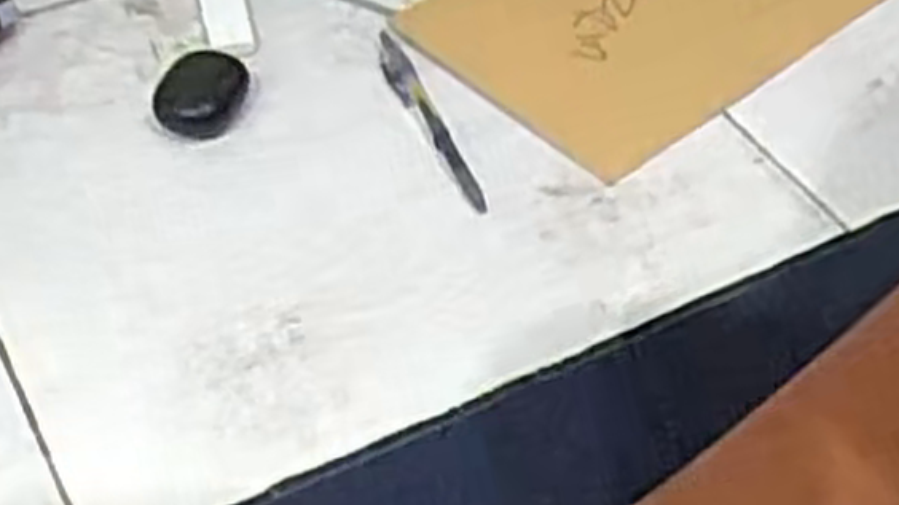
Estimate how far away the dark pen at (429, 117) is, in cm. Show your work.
Edge pixels: (379, 32), (480, 215)
Real size parallel to the image plane ≈ 11.2 cm
Size in the image = √((480 − 379)² + (215 − 32)²) = 209 px
Focal length ≈ 1260 px
Distance = focal length × real size / size in the image = 1260 × 11.2 / 209 = 67.5 cm
